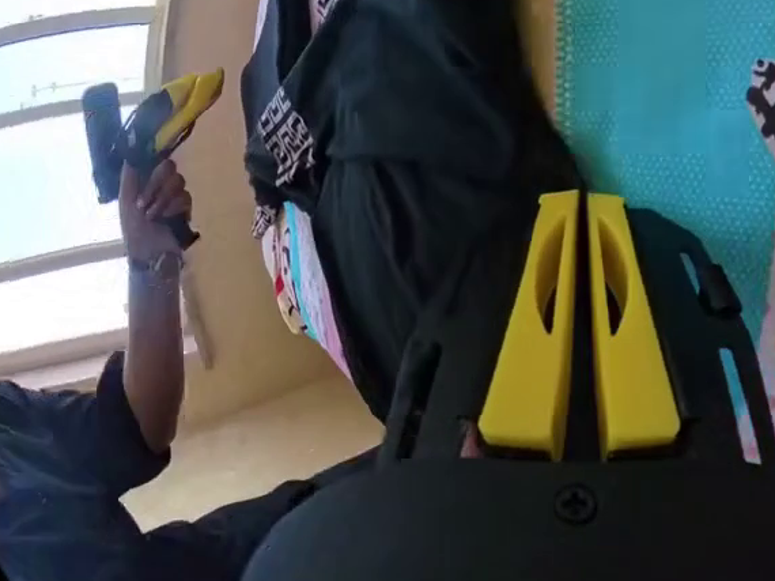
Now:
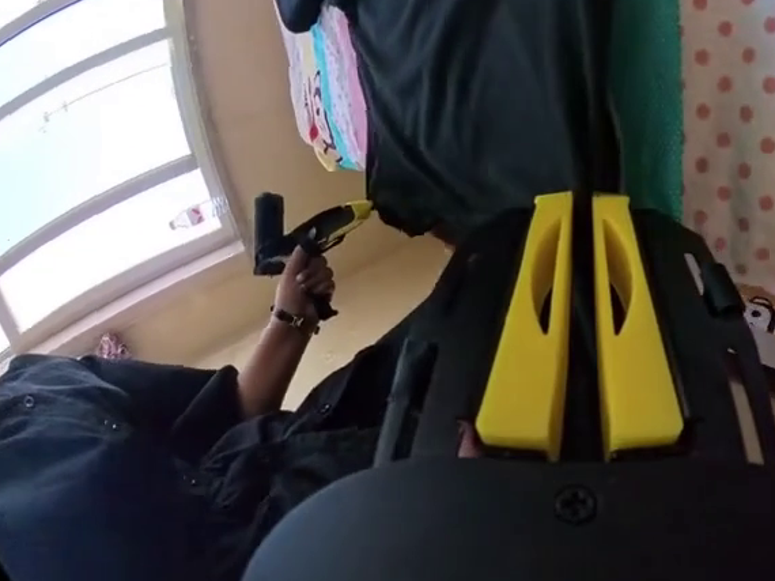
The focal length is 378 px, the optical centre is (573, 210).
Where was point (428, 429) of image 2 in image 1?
on the gripper
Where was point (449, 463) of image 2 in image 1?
on the gripper
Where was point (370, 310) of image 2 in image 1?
[323, 429]
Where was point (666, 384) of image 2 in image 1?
on the gripper
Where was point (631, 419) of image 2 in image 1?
on the gripper
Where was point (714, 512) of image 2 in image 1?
on the gripper
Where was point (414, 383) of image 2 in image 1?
on the gripper
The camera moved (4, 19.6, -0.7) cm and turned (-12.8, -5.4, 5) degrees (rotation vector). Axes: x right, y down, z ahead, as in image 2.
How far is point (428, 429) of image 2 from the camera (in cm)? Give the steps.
Same point in image 1: it moves with the camera, so can't triangulate
Depth by eye ~ 5.8 cm
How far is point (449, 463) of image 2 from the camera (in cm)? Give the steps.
Same point in image 1: it moves with the camera, so can't triangulate
Depth by eye ~ 4.8 cm
